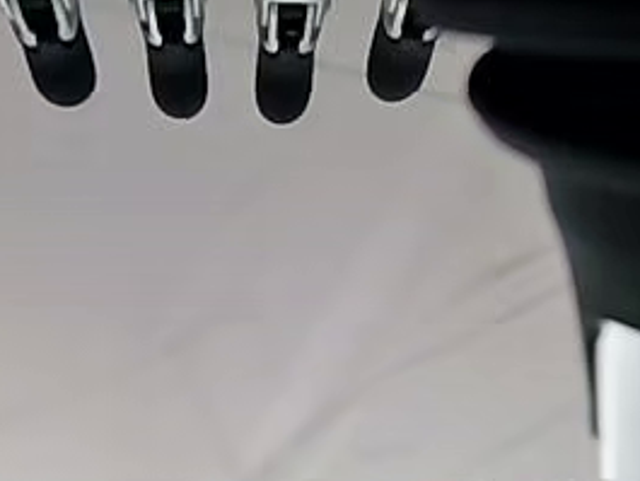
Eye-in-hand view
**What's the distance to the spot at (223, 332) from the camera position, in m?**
0.869 m

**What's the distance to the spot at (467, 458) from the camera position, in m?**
1.328 m

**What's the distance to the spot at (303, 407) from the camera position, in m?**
1.028 m

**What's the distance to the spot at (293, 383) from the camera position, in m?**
0.985 m

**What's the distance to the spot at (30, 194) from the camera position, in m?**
0.657 m

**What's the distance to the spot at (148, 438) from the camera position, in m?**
0.927 m

